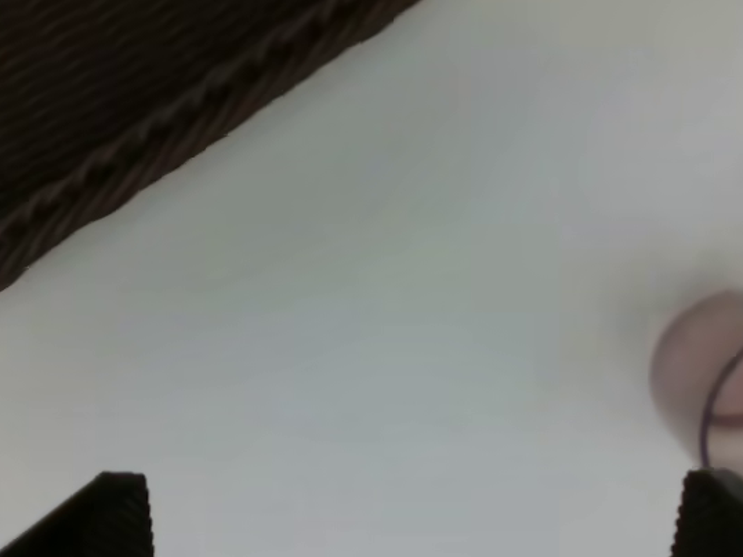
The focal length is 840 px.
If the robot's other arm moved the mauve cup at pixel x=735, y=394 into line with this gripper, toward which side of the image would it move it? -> Left
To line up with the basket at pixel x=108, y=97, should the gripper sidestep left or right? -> Left
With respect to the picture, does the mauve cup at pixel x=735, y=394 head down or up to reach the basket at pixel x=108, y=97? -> Up
